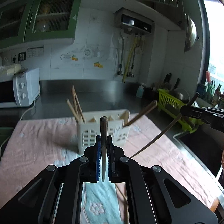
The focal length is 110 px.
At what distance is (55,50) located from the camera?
76.1 centimetres

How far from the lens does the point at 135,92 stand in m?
1.25

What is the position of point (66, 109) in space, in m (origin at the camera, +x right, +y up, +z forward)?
(-0.296, 0.014, 0.651)

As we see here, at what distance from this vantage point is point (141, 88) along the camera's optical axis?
1096 mm

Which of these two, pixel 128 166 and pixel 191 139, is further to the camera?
pixel 191 139

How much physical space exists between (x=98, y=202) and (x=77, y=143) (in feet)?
0.82

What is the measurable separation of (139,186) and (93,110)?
673 mm

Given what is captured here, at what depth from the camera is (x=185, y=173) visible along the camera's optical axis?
30.7 centimetres

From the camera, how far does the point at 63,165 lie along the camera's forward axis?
0.30 metres

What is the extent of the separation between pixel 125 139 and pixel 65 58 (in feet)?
2.93

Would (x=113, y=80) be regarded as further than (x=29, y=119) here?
Yes

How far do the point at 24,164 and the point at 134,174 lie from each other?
1.259 ft

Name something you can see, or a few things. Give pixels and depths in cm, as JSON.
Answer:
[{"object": "white utensil holder", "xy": [86, 136], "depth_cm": 31.9}, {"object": "wooden chopstick", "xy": [103, 131], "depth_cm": 10.9}]

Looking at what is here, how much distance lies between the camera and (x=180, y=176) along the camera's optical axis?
299 mm

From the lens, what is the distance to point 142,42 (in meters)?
1.00

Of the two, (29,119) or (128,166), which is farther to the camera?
(29,119)

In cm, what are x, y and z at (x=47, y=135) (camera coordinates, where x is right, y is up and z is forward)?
(-27.9, -10.4, 39.7)

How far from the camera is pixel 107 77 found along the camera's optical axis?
1098mm
